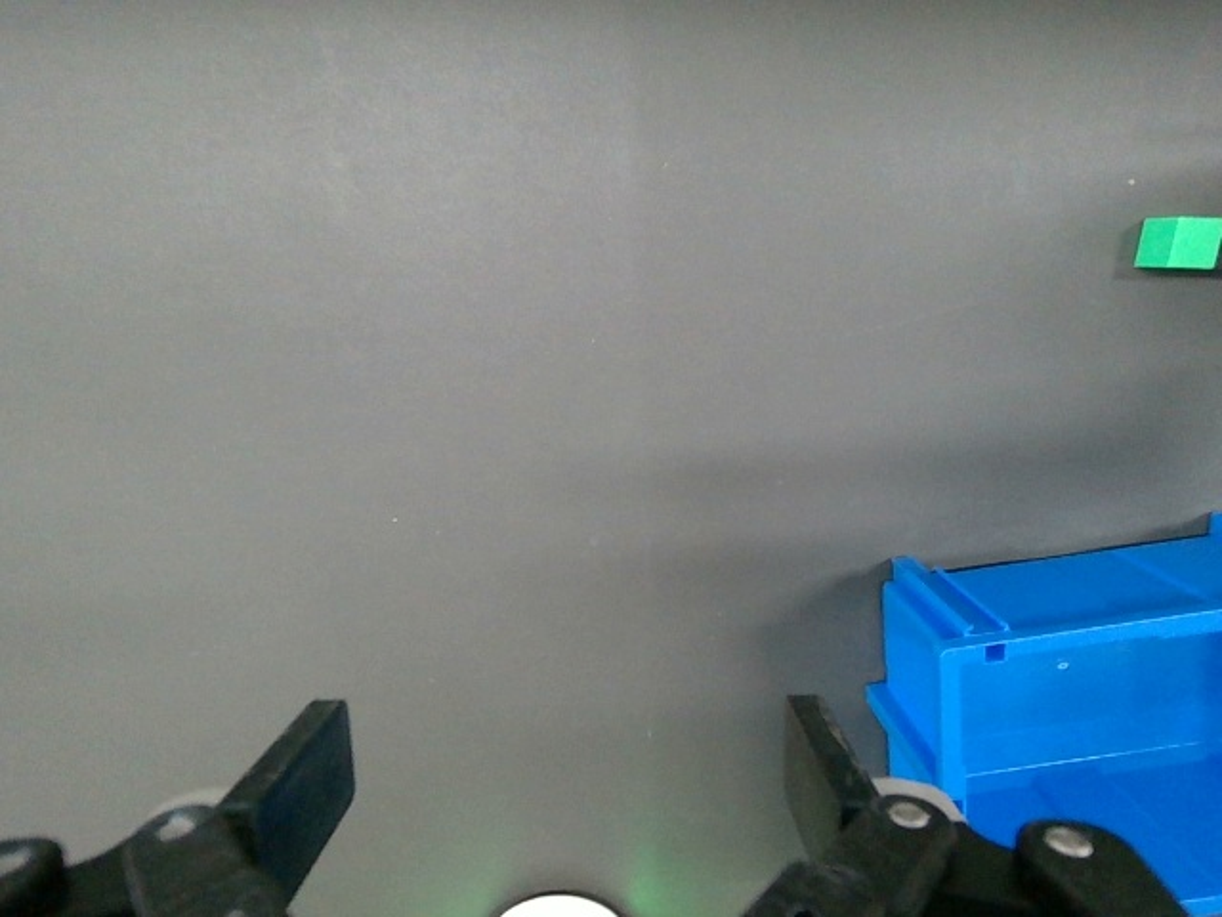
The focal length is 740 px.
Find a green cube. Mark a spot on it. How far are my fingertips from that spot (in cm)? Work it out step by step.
Where the fingertips would meet: pixel (570, 746), depth ≈ 16.4 cm
Green cube: pixel (1175, 243), depth ≈ 53.2 cm
Forward = object depth − fingertip depth = 53.2 − 16.4 = 36.8 cm
Right of the fingertips ≈ 41.5 cm
Down from the fingertips ≈ -22.4 cm
Distance = √(forward² + right² + down²) = √(36.8² + 41.5² + (-22.4)²) = 59.8 cm
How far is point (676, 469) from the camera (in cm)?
58.8
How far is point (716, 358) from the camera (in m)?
0.567
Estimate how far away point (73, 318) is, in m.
0.543
